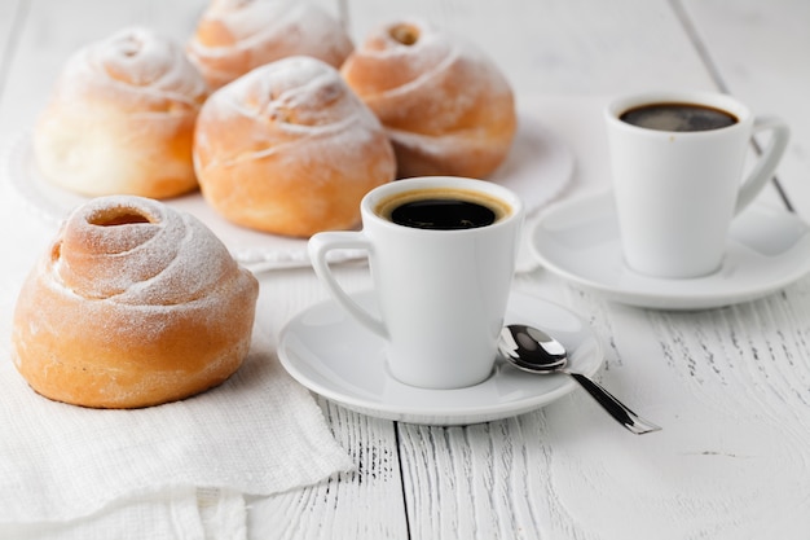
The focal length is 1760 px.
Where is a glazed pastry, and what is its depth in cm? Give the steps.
Location: (133, 307)
Endpoints: (12, 336), (255, 281)
Size in the image = sqrt((255 - 12)^2 + (336 - 281)^2) = 249 px
Physical size: about 9.4 cm
Depth = focal length * physical size / size in the image = 1760 * 9.4 / 249 = 66.4 cm
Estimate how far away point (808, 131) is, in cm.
97.9
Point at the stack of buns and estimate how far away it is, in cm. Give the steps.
Location: (271, 109)
Endpoints: (38, 124), (511, 105)
Size in the image = sqrt((511 - 38)^2 + (124 - 105)^2) = 473 px
Physical size: about 23.3 cm
Depth = focal length * physical size / size in the image = 1760 * 23.3 / 473 = 86.7 cm
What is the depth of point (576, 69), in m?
1.116
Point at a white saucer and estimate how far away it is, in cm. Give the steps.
Location: (387, 398)
Endpoints: (281, 361), (597, 369)
Size in the image = sqrt((597 - 281)^2 + (369 - 361)^2) = 316 px
Physical size: about 12.2 cm
Depth = focal length * physical size / size in the image = 1760 * 12.2 / 316 = 67.9 cm
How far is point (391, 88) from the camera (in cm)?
89.0
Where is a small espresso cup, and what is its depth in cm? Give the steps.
Location: (434, 275)
Endpoints: (428, 179), (436, 386)
Size in the image = sqrt((436 - 428)^2 + (386 - 179)^2) = 207 px
Physical size: about 7.9 cm
Depth = focal length * physical size / size in the image = 1760 * 7.9 / 207 = 67.2 cm
